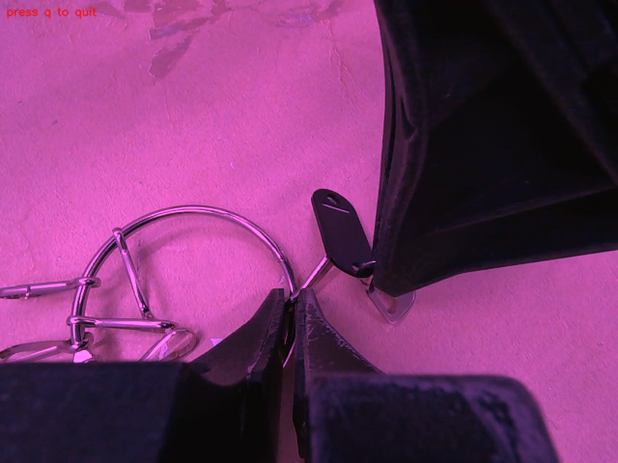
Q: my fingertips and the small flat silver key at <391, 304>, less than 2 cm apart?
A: No
